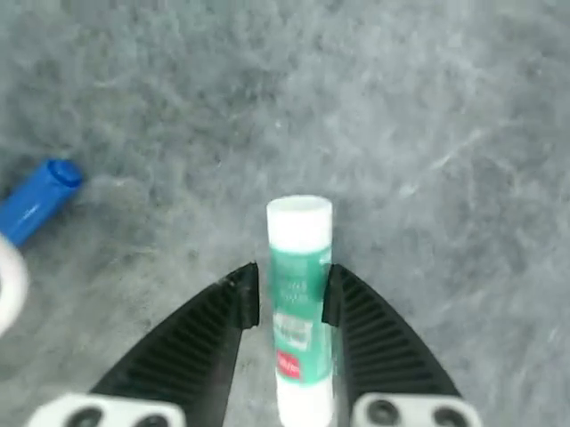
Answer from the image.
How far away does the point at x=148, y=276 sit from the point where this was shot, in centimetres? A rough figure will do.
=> 14 cm
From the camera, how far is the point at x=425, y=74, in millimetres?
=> 118 mm
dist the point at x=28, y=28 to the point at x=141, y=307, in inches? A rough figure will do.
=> 4 in
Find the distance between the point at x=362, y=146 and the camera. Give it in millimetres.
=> 124 mm
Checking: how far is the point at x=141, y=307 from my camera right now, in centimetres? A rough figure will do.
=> 14 cm
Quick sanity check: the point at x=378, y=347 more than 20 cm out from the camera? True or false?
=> false
